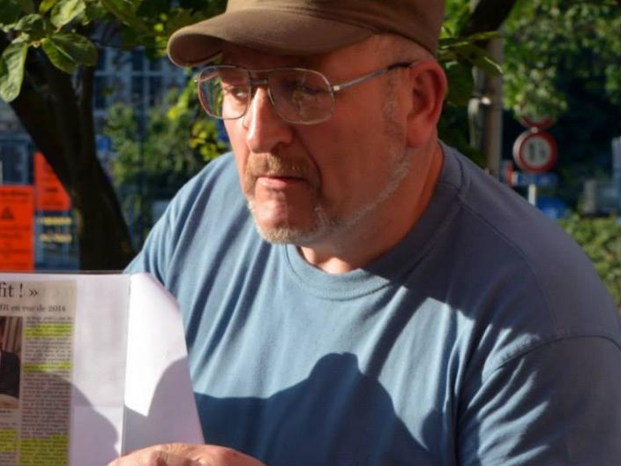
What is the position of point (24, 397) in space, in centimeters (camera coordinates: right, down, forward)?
(-37, 21, 216)

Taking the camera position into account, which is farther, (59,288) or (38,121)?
(38,121)

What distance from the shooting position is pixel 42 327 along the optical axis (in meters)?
2.16

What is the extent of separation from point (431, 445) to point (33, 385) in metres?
0.52

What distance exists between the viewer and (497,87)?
238 inches

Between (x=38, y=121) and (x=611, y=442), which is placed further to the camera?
(x=38, y=121)

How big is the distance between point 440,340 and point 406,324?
0.21 ft

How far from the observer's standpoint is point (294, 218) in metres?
2.16

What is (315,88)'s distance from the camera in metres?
2.18

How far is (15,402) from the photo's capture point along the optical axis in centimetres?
216

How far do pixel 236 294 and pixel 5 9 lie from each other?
86 cm

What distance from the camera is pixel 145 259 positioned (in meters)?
2.63

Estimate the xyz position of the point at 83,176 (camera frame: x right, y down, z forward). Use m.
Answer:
(-0.59, -0.15, 4.34)

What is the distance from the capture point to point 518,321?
206cm

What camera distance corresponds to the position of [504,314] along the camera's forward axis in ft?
6.79

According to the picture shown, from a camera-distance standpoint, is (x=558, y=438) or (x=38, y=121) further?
(x=38, y=121)

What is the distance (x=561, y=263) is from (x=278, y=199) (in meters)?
0.36

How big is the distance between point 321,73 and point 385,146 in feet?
0.41

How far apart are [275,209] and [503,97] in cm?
478

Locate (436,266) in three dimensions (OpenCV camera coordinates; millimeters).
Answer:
(159, 44, 2171)

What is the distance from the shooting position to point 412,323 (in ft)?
7.04
